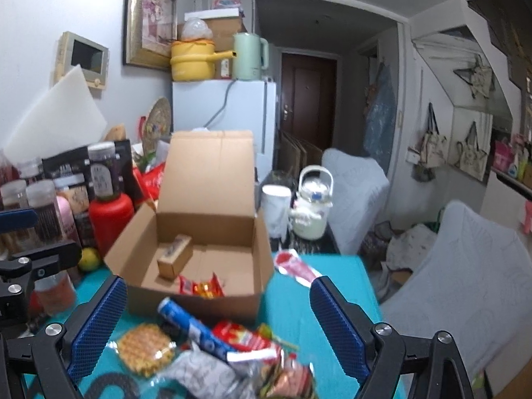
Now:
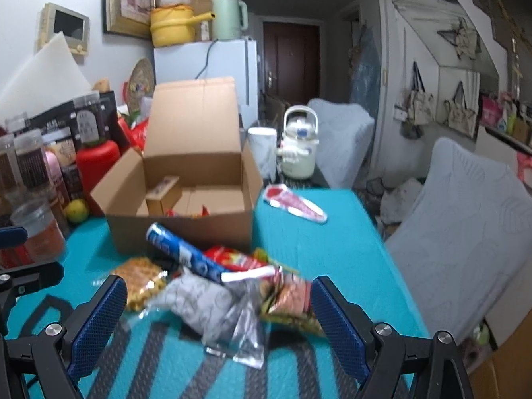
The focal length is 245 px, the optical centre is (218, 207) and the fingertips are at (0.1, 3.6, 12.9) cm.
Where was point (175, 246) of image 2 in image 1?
[186, 324]
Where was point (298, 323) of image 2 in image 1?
out of view
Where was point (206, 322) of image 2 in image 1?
[211, 396]
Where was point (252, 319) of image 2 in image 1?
[251, 398]
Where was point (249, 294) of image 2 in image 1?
[251, 377]
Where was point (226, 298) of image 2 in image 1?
[230, 376]
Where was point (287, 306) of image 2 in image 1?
[283, 390]
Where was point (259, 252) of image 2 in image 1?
[264, 328]
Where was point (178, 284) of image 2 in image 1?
[187, 362]
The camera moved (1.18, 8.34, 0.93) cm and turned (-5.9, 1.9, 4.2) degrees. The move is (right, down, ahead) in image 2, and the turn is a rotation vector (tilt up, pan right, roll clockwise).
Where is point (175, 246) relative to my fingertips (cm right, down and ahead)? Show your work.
Same point in image 1: (186, 324)
Lens distortion: too large to triangulate
Estimated depth ~ 32.6 cm
Right of the camera = (x - centre x) * depth / focal length = (175 - 218) * 32.6 / 245 = -5.7 cm
Down from the camera = (y - centre y) * depth / focal length = (246 - 207) * 32.6 / 245 = 5.2 cm
Offset = (right, down, depth) - fingertips = (-5.7, 5.2, 32.6) - (0.1, 3.6, 12.9) = (-5.8, 1.6, 19.7) cm
Would the fingertips close on that exact spot? no
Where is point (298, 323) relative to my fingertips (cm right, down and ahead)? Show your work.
Same point in image 1: out of view, so can't triangulate
Estimated depth ~ 24.3 cm
Right of the camera ~ 9.0 cm
Down from the camera ~ 13.0 cm
Offset = (right, down, depth) - fingertips = (9.0, 13.0, 24.3) - (0.1, 3.6, 12.9) = (8.9, 9.4, 11.4) cm
Would the fingertips close on that exact spot? no
